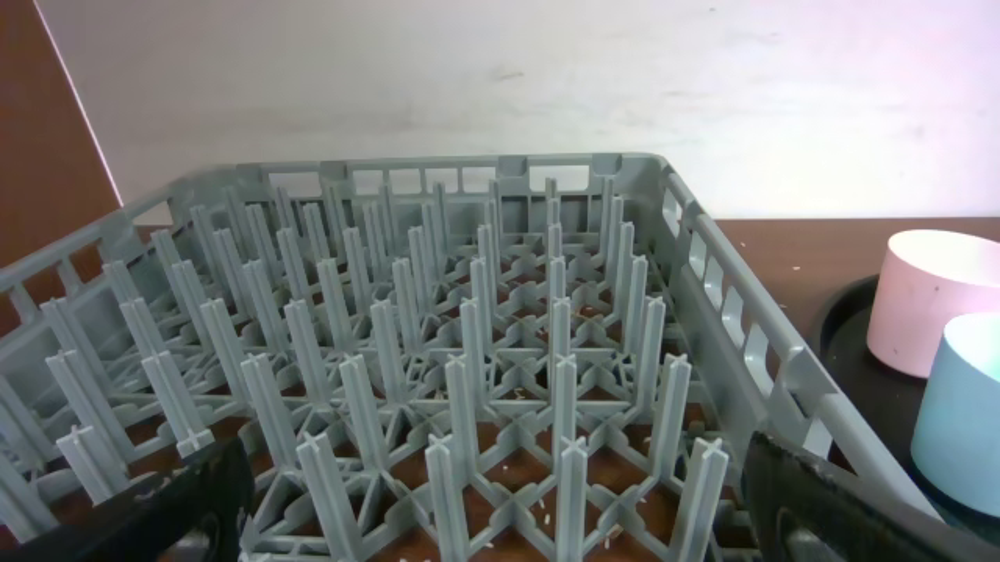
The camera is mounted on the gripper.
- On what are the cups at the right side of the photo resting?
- A dark round tray or plate.
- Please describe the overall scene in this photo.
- A large grey plastic rack with rows of upright pegs stands on a brown surface in front of a pale wall. To its right, a pink cup and a light blue cup are placed on a dark round tray or plate. The dark tips of a gripper are visible at the bottom edge of the view.
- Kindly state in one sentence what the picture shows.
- The picture shows an empty grey plastic peg rack on a brown surface, with a pink cup and a light blue cup beside it, as seen from a gripper-mounted camera.
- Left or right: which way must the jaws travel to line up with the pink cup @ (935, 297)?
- Right.
